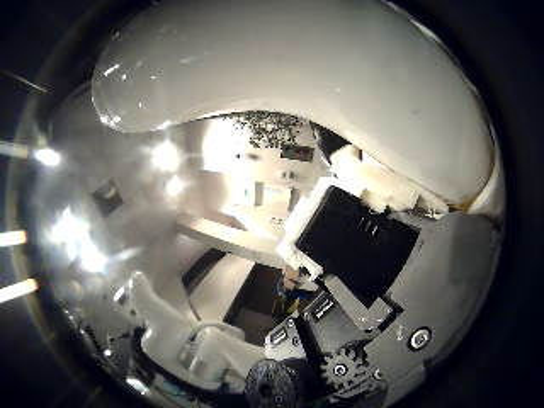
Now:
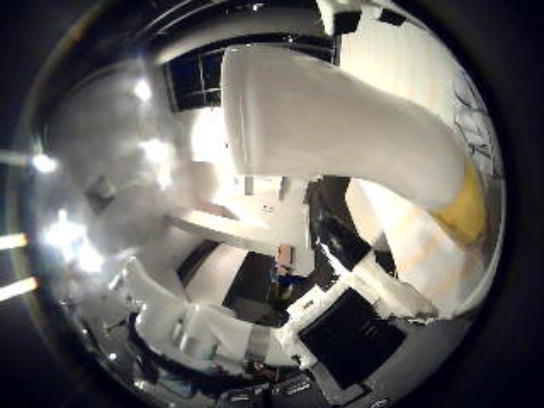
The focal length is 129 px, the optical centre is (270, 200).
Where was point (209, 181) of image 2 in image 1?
[219, 190]
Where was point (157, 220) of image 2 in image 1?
[164, 226]
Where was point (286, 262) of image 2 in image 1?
[294, 276]
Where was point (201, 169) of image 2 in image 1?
[211, 178]
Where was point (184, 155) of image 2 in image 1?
[195, 163]
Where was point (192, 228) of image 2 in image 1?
[200, 236]
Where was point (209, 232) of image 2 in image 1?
[217, 241]
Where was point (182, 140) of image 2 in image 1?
[193, 148]
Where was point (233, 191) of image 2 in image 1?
[242, 202]
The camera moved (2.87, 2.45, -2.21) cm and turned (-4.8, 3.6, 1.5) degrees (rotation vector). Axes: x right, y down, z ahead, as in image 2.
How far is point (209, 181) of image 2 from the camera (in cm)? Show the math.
Same point in image 1: (219, 190)
Lens distortion: small
Corrected for the turn = (219, 190) rotated by (4.8, -3.6, -1.5) degrees = (208, 180)
Parallax in x = 208 - 209 = -1 px, too small to triangulate
Depth by eye ≈ 375.7 cm
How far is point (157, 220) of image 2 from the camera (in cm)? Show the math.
Same point in image 1: (164, 226)
Lens distortion: too large to triangulate
Depth by eye ≈ 273.0 cm
